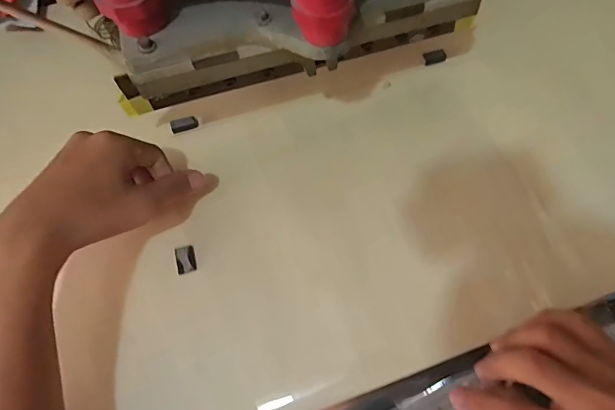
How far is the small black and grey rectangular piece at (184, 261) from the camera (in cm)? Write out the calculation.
Edges: (183, 246), (188, 273)
Real size ≈ 2.3 cm
Apparent size = √((188 - 183)² + (273 - 246)²) = 27 px
Focal length ≈ 430 px
Depth = focal length · real size / apparent size = 430 · 2.3 / 27 = 36.6 cm
